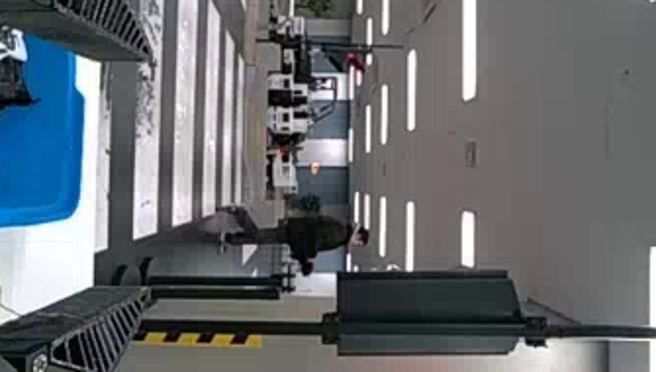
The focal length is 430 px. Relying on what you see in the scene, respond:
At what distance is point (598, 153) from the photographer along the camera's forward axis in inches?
96.55

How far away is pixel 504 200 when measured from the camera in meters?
3.564

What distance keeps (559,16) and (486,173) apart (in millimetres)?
1468

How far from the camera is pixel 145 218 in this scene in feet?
8.230

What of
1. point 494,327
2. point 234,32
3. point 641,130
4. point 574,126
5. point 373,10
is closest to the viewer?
point 494,327

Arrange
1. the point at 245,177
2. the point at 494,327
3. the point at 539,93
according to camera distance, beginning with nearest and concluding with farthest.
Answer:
the point at 494,327 → the point at 539,93 → the point at 245,177

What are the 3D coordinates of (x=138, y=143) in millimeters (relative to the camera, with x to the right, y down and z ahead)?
(-1107, -246, 2389)

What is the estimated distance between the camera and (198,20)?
3.588 m

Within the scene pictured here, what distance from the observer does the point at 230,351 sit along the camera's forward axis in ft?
7.265

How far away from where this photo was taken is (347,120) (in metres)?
8.903

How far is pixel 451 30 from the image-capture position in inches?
186.51

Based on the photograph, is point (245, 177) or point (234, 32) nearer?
point (234, 32)

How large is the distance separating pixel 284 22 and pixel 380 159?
114.92 inches

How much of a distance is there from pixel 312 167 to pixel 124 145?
6707mm

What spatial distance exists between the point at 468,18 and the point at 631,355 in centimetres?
322.9

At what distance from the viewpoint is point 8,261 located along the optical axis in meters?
0.382

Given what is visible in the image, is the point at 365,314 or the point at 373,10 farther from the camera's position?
the point at 373,10

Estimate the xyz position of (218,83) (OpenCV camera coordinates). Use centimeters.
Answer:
(-114.6, -107.3, 431.8)

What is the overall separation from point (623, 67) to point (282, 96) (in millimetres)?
5510

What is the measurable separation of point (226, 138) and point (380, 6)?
4585 millimetres

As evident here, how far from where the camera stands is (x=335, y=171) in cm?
895.2

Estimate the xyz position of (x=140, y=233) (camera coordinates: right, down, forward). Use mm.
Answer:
(-1105, 282, 2424)

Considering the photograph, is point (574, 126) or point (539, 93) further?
point (539, 93)
